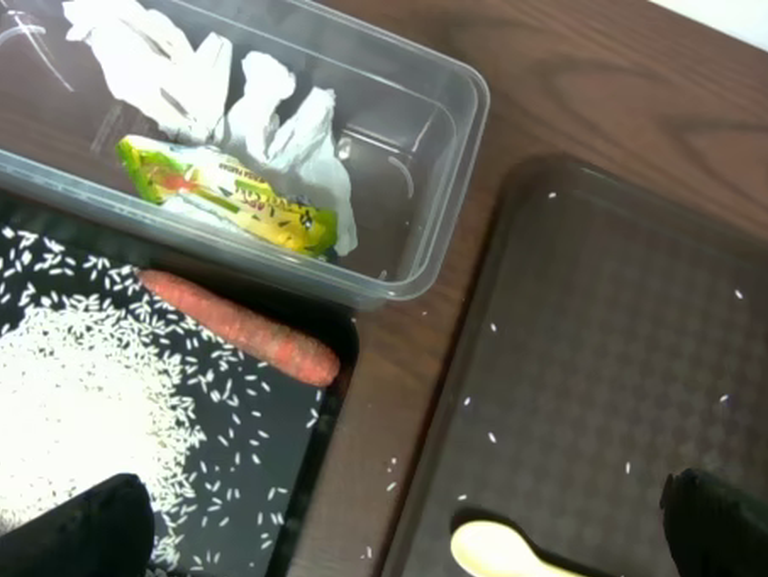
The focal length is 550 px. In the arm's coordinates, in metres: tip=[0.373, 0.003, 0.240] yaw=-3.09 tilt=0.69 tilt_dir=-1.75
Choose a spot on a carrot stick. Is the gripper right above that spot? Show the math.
Carrot stick: pixel (251, 331)
Going straight down, the gripper lands at: (324, 447)
Gap right in the picture ≈ -0.045 m
Gap up in the picture ≈ 0.064 m
Picture right, in the arm's axes = (cos(yaw), sin(yaw)) = (cos(-3.09), sin(-3.09)) = (-0.999, -0.052)
Picture up, in the arm's axes = (-sin(yaw), cos(yaw)) = (0.052, -0.999)
Move = gap right * picture right + gap up * picture up = -0.045 * (-0.999, -0.052) + 0.064 * (0.052, -0.999) = (0.048, -0.062) m
Target = tip + move = (0.373, 0.003) + (0.048, -0.062) = (0.421, -0.059) m
Distance to move = sqrt(0.048^2 + (-0.062)^2) = 0.078 m
Lined up (within 0.02 m)? 0.078 >= 0.02, so no
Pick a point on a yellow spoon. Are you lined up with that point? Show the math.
Yellow spoon: pixel (495, 557)
Going straight down, the gripper lands at: (324, 447)
Gap right in the picture ≈ 0.104 m
Gap up in the picture ≈ -0.062 m
Picture right, in the arm's axes = (cos(yaw), sin(yaw)) = (cos(-3.09), sin(-3.09)) = (-0.999, -0.052)
Picture up, in the arm's axes = (-sin(yaw), cos(yaw)) = (0.052, -0.999)
Move = gap right * picture right + gap up * picture up = 0.104 * (-0.999, -0.052) + (-0.062) * (0.052, -0.999) = (-0.107, 0.057) m
Target = tip + move = (0.373, 0.003) + (-0.107, 0.057) = (0.266, 0.060) m
Distance to move = sqrt((-0.107)^2 + 0.057^2) = 0.121 m
Lined up (within 0.02 m)? 0.121 >= 0.02, so no
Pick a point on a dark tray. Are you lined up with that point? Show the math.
Dark tray: pixel (665, 350)
Going straight down, the gripper lands at: (324, 447)
Gap right in the picture ≈ 0.232 m
Gap up in the picture ≈ 0.066 m
Picture right, in the arm's axes = (cos(yaw), sin(yaw)) = (cos(-3.09), sin(-3.09)) = (-0.999, -0.052)
Picture up, in the arm's axes = (-sin(yaw), cos(yaw)) = (0.052, -0.999)
Move = gap right * picture right + gap up * picture up = 0.232 * (-0.999, -0.052) + 0.066 * (0.052, -0.999) = (-0.228, -0.078) m
Target = tip + move = (0.373, 0.003) + (-0.228, -0.078) = (0.145, -0.075) m
Distance to move = sqrt((-0.228)^2 + (-0.078)^2) = 0.241 m
Lined up (within 0.02 m)? 0.241 >= 0.02, so no
